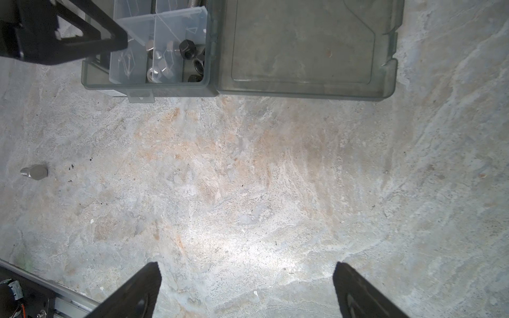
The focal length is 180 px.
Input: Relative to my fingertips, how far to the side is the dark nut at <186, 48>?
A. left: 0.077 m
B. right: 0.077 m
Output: A
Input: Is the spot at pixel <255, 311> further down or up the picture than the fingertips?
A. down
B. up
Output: A
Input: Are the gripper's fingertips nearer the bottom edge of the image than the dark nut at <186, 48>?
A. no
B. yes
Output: B
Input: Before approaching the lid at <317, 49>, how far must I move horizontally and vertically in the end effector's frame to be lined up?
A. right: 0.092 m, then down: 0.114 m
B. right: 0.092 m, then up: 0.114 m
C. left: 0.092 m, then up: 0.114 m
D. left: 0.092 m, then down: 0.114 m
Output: B
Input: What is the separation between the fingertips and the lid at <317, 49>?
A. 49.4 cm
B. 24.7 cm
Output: B
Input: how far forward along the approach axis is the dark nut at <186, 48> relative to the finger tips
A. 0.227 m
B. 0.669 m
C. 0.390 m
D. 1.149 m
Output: A
